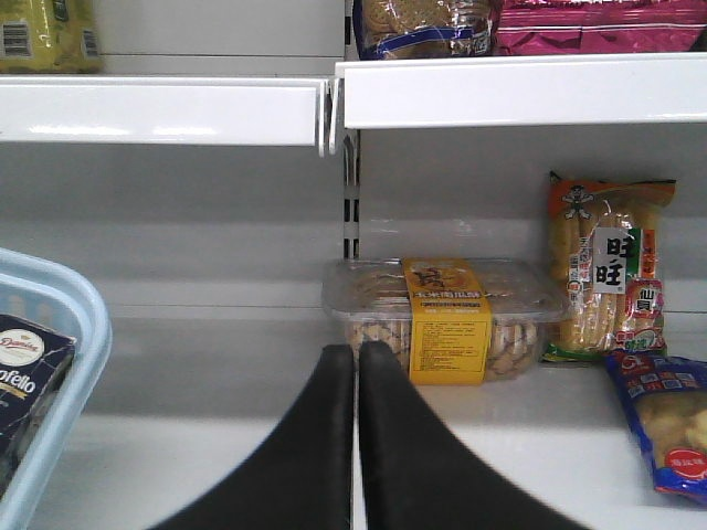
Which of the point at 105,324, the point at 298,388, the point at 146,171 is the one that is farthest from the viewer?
the point at 146,171

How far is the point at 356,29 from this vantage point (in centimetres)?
51.8

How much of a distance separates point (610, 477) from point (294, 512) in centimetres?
44.9

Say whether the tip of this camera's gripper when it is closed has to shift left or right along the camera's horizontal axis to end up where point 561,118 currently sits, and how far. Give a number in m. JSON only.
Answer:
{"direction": "right", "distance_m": 0.094}

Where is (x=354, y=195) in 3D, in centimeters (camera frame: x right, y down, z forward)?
(0.0, -5.8, 64.0)

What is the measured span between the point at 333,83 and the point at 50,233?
0.532 meters

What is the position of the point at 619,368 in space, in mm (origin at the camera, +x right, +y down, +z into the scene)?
(257, 119, 537)

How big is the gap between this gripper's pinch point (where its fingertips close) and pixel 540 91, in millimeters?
186

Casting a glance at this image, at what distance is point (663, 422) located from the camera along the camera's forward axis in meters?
0.446

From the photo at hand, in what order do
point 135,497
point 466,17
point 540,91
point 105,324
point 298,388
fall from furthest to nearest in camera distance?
point 298,388
point 466,17
point 135,497
point 105,324
point 540,91

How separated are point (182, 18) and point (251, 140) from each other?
1.288ft

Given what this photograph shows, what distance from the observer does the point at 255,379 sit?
56.5 centimetres

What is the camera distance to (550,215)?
0.612 meters

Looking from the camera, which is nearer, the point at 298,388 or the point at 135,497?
the point at 135,497

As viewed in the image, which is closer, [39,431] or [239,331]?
[39,431]

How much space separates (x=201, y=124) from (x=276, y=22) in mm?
365

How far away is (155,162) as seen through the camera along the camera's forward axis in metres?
0.635

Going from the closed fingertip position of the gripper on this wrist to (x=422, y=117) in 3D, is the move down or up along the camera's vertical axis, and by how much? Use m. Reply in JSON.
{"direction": "up", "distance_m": 0.090}

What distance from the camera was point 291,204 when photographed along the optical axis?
0.645 meters

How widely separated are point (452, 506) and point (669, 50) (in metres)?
0.359

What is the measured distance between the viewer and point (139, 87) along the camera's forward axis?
269mm

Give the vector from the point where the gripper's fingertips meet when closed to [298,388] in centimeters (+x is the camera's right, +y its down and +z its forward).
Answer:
(-5.6, 11.3, 43.1)

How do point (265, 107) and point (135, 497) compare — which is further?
point (135, 497)

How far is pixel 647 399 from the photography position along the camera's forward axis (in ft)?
1.557

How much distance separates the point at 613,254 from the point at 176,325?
50.7 centimetres

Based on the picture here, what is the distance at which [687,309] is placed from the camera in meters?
0.665

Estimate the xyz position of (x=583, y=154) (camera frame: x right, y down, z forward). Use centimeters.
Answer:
(25.5, -10.2, 61.5)
